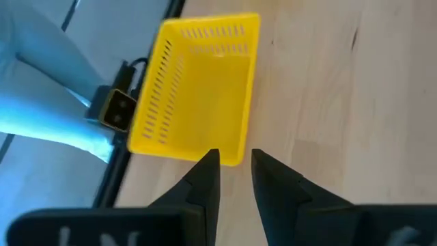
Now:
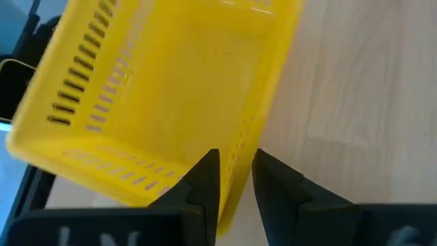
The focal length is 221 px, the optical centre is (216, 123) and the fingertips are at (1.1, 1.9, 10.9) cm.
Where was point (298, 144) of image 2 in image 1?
[291, 145]
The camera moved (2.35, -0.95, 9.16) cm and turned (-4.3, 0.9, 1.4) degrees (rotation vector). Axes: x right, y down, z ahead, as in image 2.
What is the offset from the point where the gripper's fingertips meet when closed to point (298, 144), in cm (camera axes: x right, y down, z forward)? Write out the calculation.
Same point in image 1: (291, 145)
Lens distortion: small, but the point shifts too little to triangulate reliably
Depth by eye ≈ 13.1 cm
Right of the camera = (x - centre x) * depth / focal length = (298 - 216) * 13.1 / 221 = 4.9 cm
Down from the camera = (y - centre y) * depth / focal length = (144 - 123) * 13.1 / 221 = 1.2 cm
From the fingertips = (right, down, depth) - fingertips = (4.9, 1.2, 13.1) - (1.1, 1.9, 10.9) = (3.8, -0.7, 2.2) cm
Would the fingertips close on that exact spot? no
